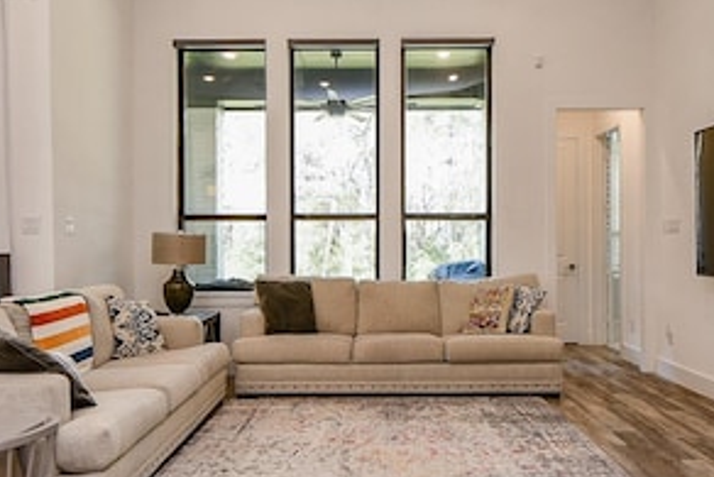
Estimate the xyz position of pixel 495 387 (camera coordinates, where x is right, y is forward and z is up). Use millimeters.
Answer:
(1014, 4971, -1091)

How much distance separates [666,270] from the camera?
5.62m

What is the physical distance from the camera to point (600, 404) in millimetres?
4706

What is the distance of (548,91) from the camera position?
606 cm

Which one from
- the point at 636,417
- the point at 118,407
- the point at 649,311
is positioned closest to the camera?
the point at 118,407

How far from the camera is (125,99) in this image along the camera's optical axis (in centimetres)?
601

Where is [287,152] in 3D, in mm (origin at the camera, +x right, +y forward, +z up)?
(-626, 6187, 773)

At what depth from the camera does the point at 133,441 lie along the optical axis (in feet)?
9.59

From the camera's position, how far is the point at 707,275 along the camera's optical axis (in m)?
4.73

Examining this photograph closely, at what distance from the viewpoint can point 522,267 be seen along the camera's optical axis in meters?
6.09

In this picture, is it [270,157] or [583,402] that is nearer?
[583,402]

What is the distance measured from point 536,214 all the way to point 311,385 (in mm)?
2551

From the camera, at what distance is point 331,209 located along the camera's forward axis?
6218 mm

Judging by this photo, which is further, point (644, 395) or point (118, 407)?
point (644, 395)

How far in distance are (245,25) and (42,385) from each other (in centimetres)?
423

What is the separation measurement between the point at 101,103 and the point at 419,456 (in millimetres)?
3722

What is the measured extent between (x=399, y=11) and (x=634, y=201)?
283cm

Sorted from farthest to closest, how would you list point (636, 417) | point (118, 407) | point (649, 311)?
point (649, 311) → point (636, 417) → point (118, 407)

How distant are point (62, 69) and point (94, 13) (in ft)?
2.57

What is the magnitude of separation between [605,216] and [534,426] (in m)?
3.84

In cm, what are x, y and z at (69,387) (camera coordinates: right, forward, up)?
(-118, 283, -61)

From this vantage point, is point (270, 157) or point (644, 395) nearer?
point (644, 395)

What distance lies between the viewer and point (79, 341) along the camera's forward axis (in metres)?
3.79
